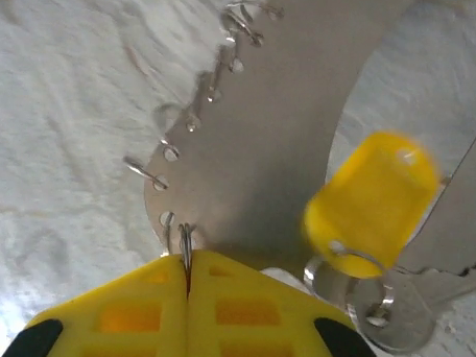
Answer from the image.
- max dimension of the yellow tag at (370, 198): 4 cm
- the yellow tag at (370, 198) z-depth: 12 cm
